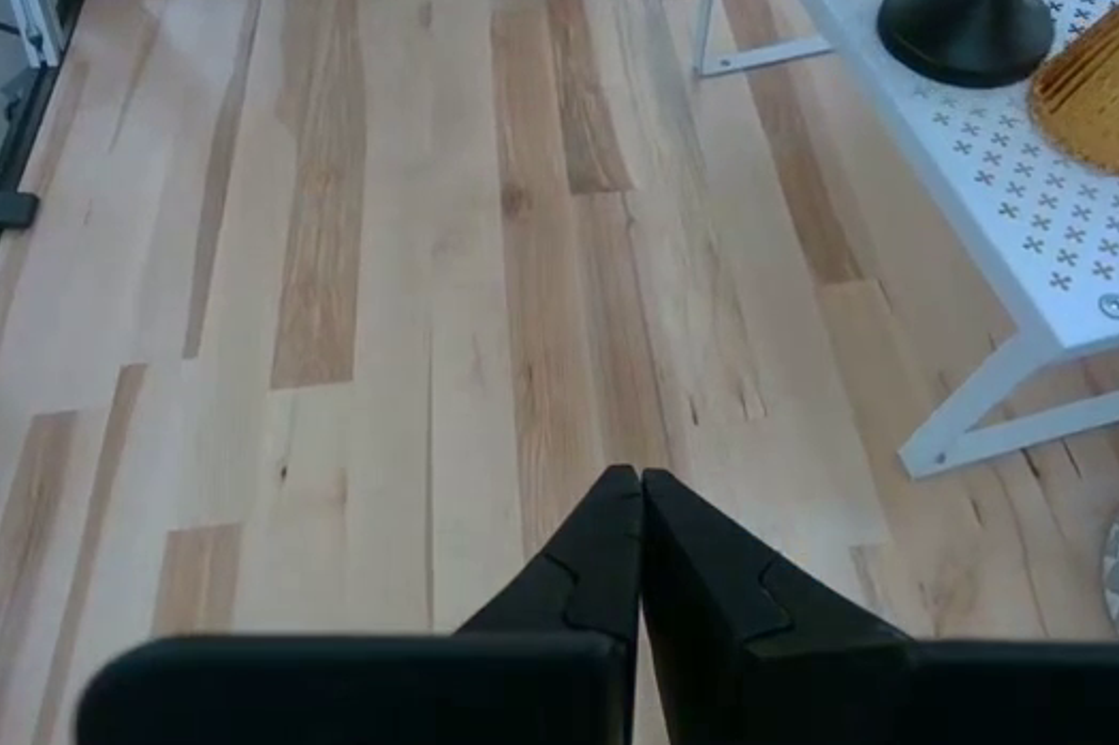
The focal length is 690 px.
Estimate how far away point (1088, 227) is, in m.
0.241
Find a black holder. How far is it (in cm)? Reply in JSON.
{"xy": [968, 35], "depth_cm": 27.5}
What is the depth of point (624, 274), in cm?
40.6
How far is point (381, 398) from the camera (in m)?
0.375
